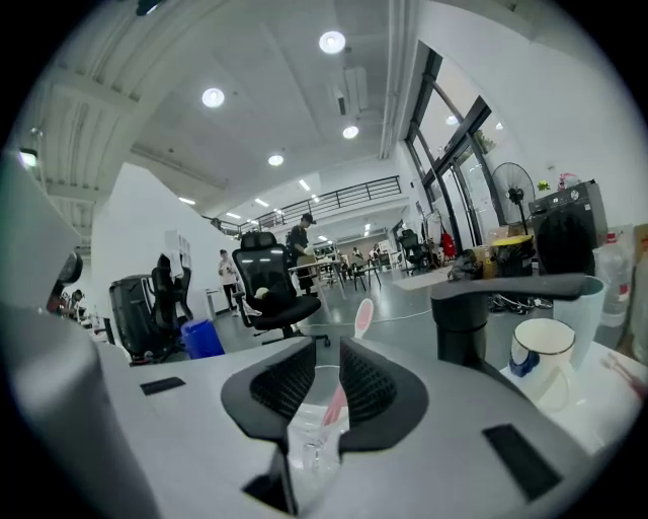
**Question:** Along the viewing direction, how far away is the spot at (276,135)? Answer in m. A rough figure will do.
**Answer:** roughly 4.5 m

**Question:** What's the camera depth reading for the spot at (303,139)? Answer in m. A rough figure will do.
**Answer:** roughly 4.9 m

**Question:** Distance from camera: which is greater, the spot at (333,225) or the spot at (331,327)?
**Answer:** the spot at (333,225)

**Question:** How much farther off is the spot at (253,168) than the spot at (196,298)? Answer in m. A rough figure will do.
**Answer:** roughly 3.4 m

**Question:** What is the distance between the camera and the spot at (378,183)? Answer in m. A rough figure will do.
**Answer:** roughly 5.8 m

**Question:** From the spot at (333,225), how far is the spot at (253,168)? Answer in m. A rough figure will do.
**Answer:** roughly 4.4 m

